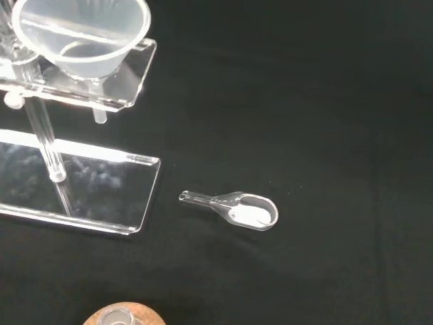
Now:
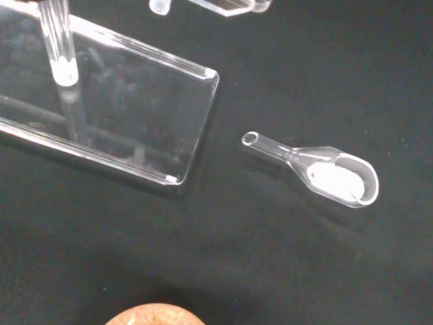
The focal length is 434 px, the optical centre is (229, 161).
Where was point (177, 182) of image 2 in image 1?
[135, 230]
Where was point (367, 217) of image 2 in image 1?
[273, 236]
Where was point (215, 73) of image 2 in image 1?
[158, 159]
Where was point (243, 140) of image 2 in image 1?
[179, 197]
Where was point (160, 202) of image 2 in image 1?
[124, 245]
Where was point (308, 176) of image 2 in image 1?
[229, 215]
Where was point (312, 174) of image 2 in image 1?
[233, 214]
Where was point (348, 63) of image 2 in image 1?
[252, 140]
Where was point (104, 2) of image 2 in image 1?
[81, 129]
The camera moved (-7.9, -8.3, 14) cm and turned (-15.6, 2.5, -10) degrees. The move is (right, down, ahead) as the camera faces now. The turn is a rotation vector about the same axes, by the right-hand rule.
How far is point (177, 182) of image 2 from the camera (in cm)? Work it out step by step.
Same point in image 1: (135, 230)
Lens distortion: small
With the camera's turn undone = (135, 230) rotated by (15.6, -2.5, 10) degrees = (115, 92)
Disparity in y = 92 - 182 = -90 px
Pixels from centre = 92 - 161 = -69 px
Depth = (focal length * move down - pixels from centre * move ahead) / disparity = (434 * (-8.3) - (-69) * 14) / (-90) = (-3602.2 - (-966)) / (-90) = -2636.2 / (-90) = 29.3 cm
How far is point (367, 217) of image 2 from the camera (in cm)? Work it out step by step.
Same point in image 1: (273, 236)
Lens distortion: small
With the camera's turn undone = (273, 236) rotated by (15.6, -2.5, 10) degrees = (250, 122)
Disparity in x = 250 - 367 = -117 px
Pixels from centre = 250 - 229 = 21 px
Depth = (focal length * move right - pixels from centre * move ahead) / disparity = (434 * (-7.9) - 21 * 14) / (-117) = (-3428.6 - 294) / (-117) = -3722.6 / (-117) = 31.8 cm
